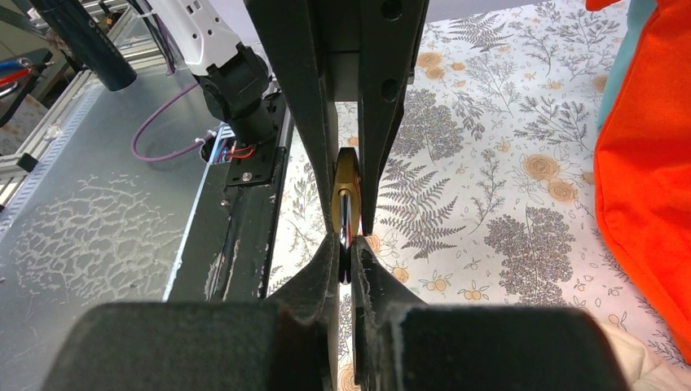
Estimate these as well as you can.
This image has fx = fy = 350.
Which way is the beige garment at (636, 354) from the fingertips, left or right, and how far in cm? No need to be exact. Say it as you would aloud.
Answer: twenty centimetres right
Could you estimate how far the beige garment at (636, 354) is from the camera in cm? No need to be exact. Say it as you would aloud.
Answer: twenty-four centimetres
